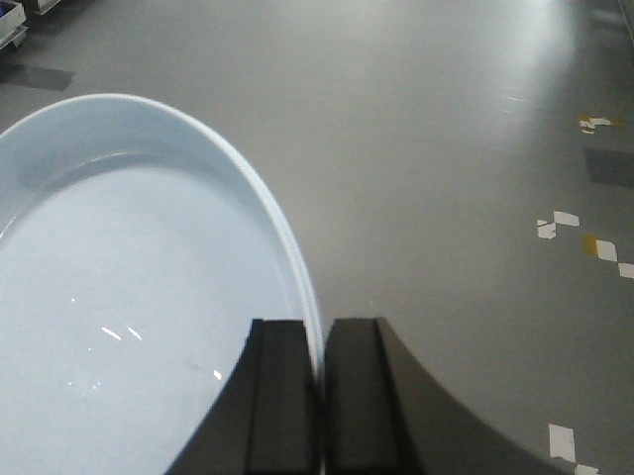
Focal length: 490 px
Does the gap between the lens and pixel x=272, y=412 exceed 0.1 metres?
nope
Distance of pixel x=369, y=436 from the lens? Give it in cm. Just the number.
8.2
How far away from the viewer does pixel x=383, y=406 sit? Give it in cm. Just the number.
8.8
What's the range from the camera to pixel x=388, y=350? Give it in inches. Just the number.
3.9
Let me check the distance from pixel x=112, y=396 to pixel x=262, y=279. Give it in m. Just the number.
0.067
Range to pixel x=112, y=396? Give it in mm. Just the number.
165
